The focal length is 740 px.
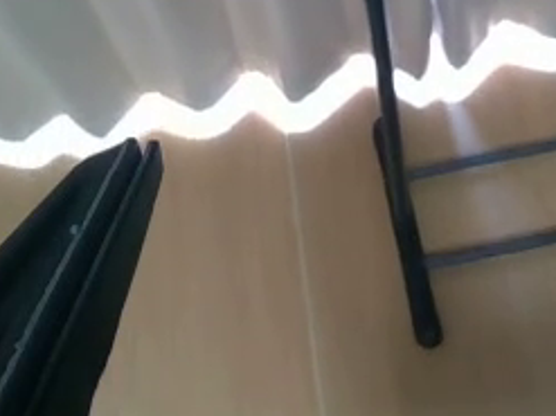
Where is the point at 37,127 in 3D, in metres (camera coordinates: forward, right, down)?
(1.282, -0.399, -0.138)

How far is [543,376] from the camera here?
3.267ft

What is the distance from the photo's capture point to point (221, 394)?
1116 mm

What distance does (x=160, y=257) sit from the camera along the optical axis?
48.07 inches

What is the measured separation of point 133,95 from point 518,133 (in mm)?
635

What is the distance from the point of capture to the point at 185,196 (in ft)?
4.115

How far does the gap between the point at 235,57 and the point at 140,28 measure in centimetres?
17.0

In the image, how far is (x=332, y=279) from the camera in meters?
1.133

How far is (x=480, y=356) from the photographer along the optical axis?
3.379 ft

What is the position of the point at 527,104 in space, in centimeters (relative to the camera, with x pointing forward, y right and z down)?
(115.8, 40.9, -17.1)

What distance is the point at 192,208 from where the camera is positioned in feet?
4.078

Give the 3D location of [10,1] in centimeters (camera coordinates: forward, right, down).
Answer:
(102.7, -35.7, -28.1)

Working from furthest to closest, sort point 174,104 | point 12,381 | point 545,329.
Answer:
1. point 174,104
2. point 545,329
3. point 12,381

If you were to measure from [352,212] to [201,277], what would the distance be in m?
0.261

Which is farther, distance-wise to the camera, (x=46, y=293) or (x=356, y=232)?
(x=356, y=232)

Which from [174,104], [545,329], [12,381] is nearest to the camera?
[12,381]

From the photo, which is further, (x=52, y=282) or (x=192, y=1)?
(x=192, y=1)

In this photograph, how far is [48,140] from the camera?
132.0 cm

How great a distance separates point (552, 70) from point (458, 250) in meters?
0.359

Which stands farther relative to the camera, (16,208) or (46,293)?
(16,208)

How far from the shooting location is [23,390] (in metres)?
0.112

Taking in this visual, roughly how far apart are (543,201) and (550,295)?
0.487 feet

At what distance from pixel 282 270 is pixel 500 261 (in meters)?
0.337
